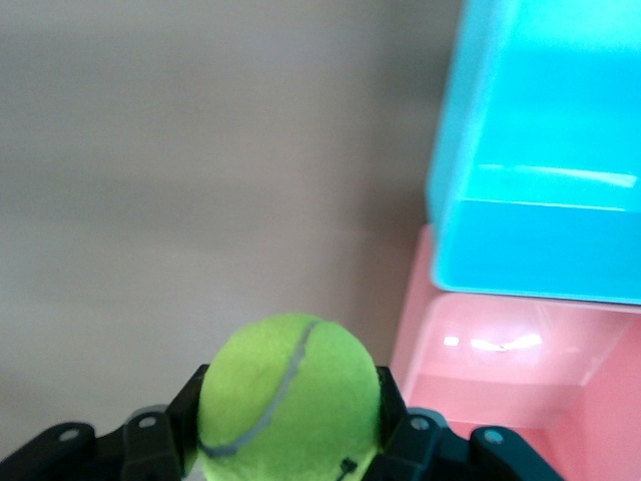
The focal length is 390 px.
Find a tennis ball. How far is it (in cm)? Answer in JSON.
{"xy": [287, 410], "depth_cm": 10.8}
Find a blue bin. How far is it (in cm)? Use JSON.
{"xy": [535, 184], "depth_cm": 30.4}
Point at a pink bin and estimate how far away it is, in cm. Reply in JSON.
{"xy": [544, 368], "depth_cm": 42.3}
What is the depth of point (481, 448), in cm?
10.1
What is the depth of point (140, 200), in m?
0.337
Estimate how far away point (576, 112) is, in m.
0.271
